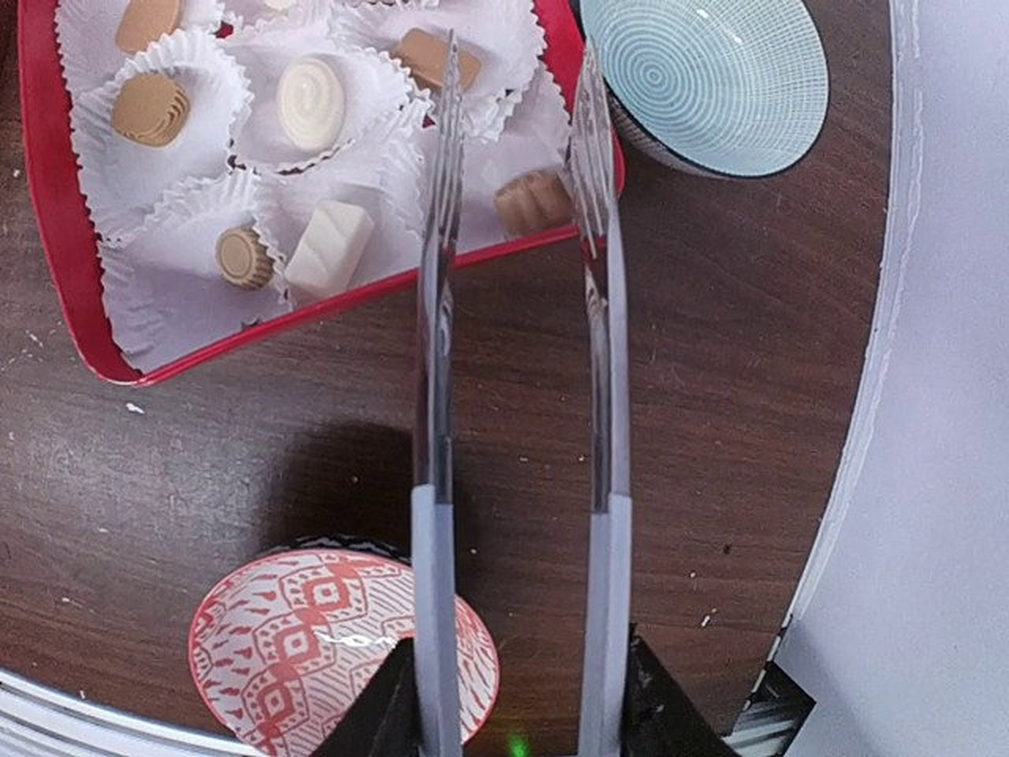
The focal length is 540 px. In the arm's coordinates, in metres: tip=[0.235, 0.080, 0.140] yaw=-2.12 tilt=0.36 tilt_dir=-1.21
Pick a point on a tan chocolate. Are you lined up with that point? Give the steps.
Tan chocolate: pixel (148, 19)
Spot straight below the gripper: (447, 464)
Error right in the picture: about -0.126 m
Error up in the picture: about 0.194 m
Picture right, in the arm's axes = (cos(yaw), sin(yaw)) = (cos(-2.12), sin(-2.12)) = (-0.522, -0.853)
Picture up, in the arm's axes = (-sin(yaw), cos(yaw)) = (0.853, -0.522)
Move = error right * picture right + error up * picture up = -0.126 * (-0.522, -0.853) + 0.194 * (0.853, -0.522) = (0.231, 0.006) m
Goal = tip + move = (0.235, 0.080) + (0.231, 0.006) = (0.466, 0.086) m
Length of the move = sqrt(0.231^2 + 0.006^2) = 0.231 m
Lined up (within 0.02 m)? 0.231 >= 0.02, so no
